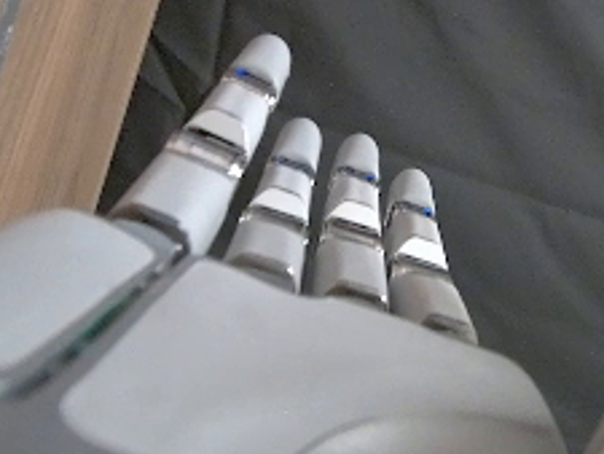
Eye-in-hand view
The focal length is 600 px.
depth at the point at (479,221) (meters)	0.63
the point at (326,149) depth (meters)	0.61
the point at (581,361) z distance from camera (meters)	0.66
camera range to the point at (369,12) (meters)	0.60
camera depth of the point at (583,175) (meters)	0.63
camera depth of the point at (599,275) (meters)	0.65
